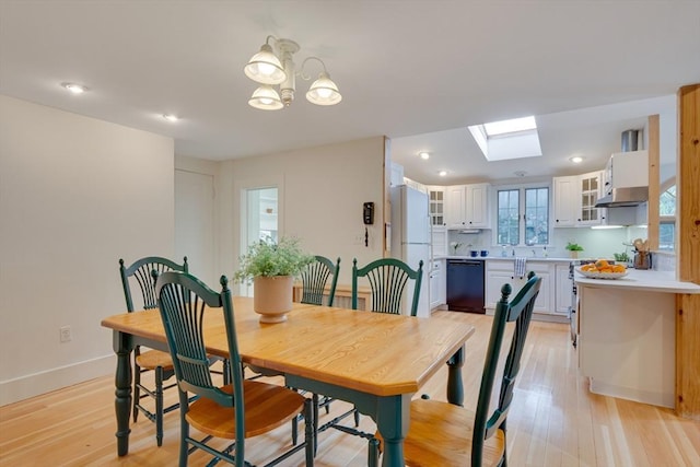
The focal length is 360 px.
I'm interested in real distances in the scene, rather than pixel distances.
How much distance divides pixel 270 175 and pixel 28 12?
9.54 ft

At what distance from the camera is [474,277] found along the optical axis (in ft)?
18.8

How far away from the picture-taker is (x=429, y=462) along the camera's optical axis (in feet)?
3.91

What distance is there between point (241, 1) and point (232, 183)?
3518mm

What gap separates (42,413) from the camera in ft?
8.21

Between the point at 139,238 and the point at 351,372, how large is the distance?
3.15 metres

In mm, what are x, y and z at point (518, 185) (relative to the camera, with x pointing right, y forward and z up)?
(2871, 6094, 818)

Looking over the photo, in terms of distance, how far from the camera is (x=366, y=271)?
2412 millimetres

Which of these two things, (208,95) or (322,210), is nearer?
(208,95)

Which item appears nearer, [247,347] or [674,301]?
[247,347]

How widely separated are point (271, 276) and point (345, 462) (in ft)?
3.60

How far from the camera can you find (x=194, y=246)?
4.71 m

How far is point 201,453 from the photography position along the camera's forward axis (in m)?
2.06

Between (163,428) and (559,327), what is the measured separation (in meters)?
4.78

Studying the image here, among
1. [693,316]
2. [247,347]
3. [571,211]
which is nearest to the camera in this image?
[247,347]

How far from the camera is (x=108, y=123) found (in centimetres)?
330

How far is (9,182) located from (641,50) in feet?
14.1

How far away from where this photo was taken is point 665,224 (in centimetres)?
427

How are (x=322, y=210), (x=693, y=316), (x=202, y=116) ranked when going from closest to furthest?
(x=693, y=316), (x=202, y=116), (x=322, y=210)

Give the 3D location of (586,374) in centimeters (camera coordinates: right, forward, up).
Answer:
(183, 277, -109)

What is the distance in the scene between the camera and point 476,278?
572 centimetres

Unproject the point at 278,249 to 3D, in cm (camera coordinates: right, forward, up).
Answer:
(-36, 179, -8)

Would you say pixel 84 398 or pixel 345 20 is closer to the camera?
pixel 345 20
